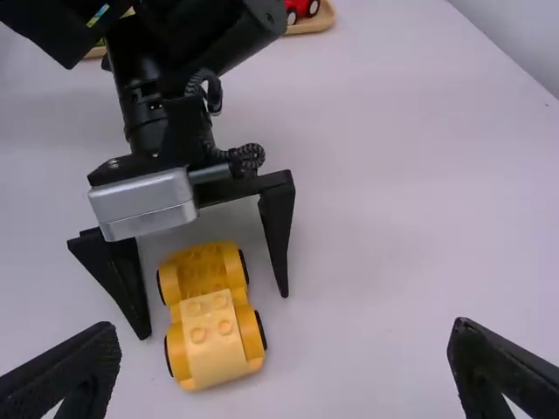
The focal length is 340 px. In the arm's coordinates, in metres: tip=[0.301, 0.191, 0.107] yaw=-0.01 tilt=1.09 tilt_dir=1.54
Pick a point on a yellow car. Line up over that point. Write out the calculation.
Yellow car: at (210, 318)
Spot straight below the gripper: (275, 408)
Offset right in the image ~ -0.040 m
Offset up in the image ~ 0.043 m
Image right, in the arm's axes = (cos(yaw), sin(yaw)) = (cos(-0.01), sin(-0.01)) = (1.000, -0.010)
Image up, in the arm's axes = (-sin(yaw), cos(yaw)) = (0.010, 1.000)
Move = offset right * image right + offset up * image up = -0.040 * (1.000, -0.010) + 0.043 * (0.010, 1.000) = (-0.040, 0.043) m
Goal = tip + move = (0.301, 0.191) + (-0.040, 0.043) = (0.261, 0.234) m
Distance to move = sqrt((-0.040)**2 + 0.043**2) = 0.059 m
Already lined up (within 0.02 m)? 0.059 >= 0.02, so no
